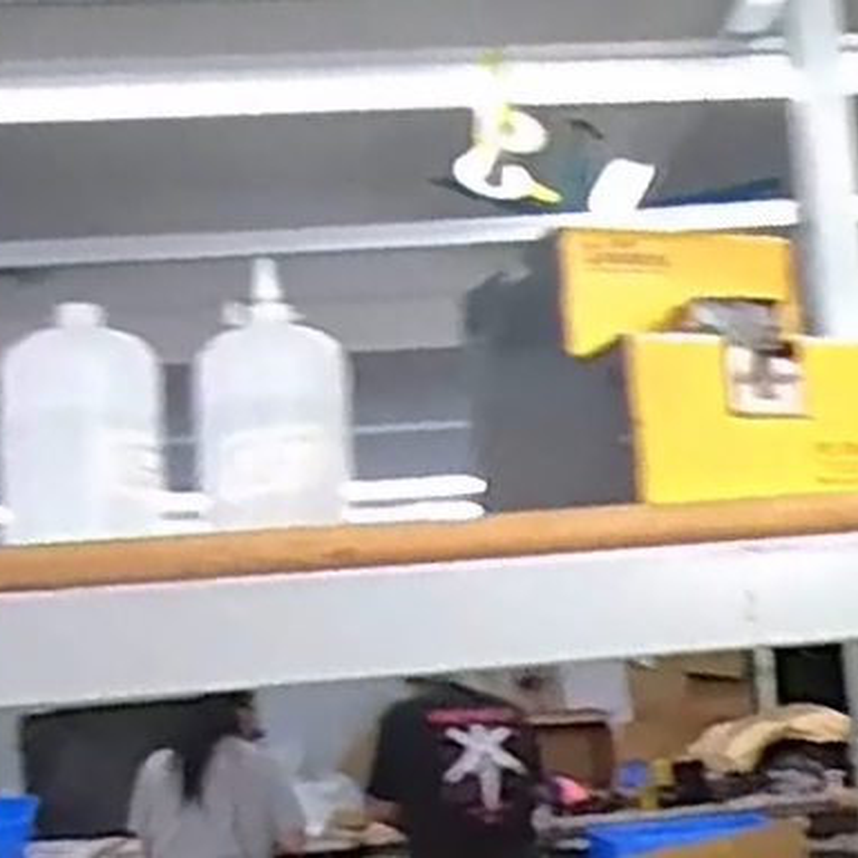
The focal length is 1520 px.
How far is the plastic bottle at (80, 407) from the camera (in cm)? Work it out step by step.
Edge pixels: (80, 302), (80, 540)
True size: about 14.9 cm
Size in pixels = 540 - 302 = 238 px
Distance = focal length * true size / size in pixels = 1520 * 14.9 / 238 = 95.2 cm
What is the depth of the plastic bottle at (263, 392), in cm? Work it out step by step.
Edge pixels: (271, 258), (270, 526)
True size: about 17.5 cm
Size in pixels = sqrt((271 - 270)^2 + (526 - 258)^2) = 268 px
Distance = focal length * true size / size in pixels = 1520 * 17.5 / 268 = 99.3 cm
